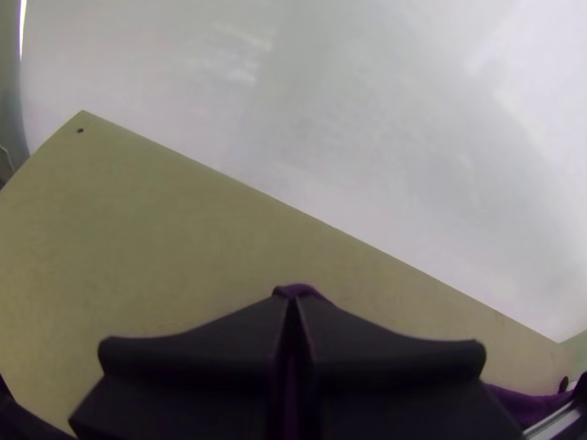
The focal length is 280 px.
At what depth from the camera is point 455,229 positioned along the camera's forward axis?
0.378m

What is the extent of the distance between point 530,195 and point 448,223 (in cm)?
14.3

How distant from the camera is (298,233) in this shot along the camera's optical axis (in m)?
0.247

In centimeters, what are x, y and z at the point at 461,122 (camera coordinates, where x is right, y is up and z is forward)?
(19.5, 11.4, 27.0)

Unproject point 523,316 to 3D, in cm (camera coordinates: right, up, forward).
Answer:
(46.8, -19.2, 40.2)

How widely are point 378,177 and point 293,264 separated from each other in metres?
0.190

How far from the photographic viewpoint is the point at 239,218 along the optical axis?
228mm

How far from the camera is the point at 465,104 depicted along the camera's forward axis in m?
0.254

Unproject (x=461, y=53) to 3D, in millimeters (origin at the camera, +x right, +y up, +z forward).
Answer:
(174, 174, 216)

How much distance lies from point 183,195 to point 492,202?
15.51 inches

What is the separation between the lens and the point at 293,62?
0.886ft

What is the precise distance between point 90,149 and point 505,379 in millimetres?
559

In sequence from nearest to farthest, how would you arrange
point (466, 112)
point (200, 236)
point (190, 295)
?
point (190, 295), point (200, 236), point (466, 112)

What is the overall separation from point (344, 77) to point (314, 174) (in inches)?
5.34

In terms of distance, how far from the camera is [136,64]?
0.288 meters

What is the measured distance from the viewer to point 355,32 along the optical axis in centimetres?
23.3

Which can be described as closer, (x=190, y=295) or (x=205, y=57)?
(x=190, y=295)

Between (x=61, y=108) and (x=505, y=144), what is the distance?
26.78 inches

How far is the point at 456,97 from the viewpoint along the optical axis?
0.251 m

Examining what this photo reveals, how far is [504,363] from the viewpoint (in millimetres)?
275

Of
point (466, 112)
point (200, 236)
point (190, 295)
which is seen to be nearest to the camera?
point (190, 295)

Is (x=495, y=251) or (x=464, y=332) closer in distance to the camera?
(x=464, y=332)
